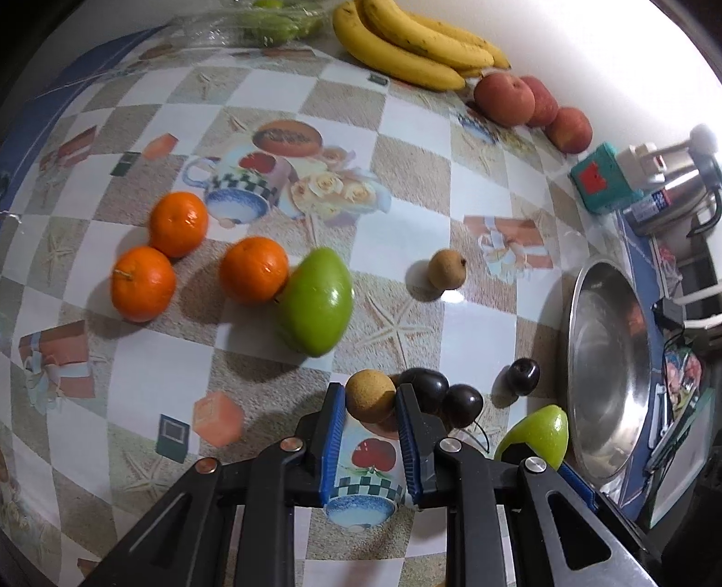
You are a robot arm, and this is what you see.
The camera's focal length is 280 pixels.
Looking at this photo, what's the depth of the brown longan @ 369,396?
about 0.119 m
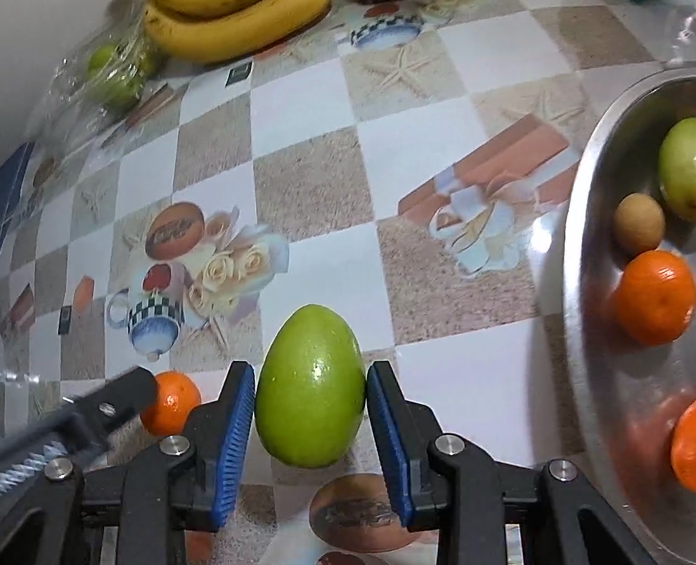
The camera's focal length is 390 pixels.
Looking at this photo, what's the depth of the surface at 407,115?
about 0.195 m
